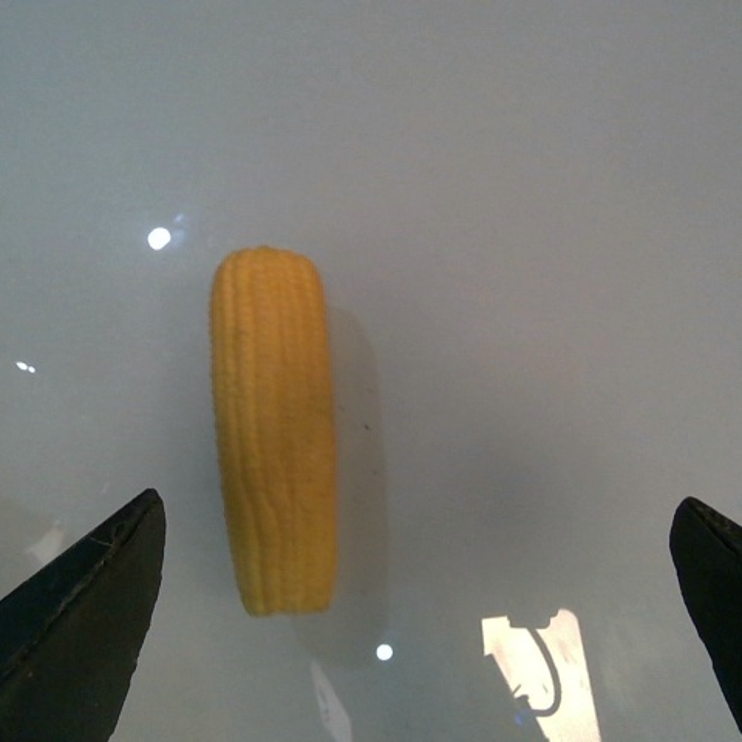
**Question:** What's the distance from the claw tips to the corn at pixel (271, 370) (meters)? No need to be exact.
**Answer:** It measures 0.12 m.

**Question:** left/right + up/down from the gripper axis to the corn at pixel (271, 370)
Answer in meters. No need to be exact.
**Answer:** Move the gripper 0.04 m to the left and 0.03 m down.

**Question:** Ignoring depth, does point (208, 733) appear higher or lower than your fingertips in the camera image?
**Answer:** In the camera image, point (208, 733) appears lower than the fingertips.

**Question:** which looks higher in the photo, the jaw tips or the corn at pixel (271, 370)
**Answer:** In the photo, the corn at pixel (271, 370) appears higher than the jaw tips.

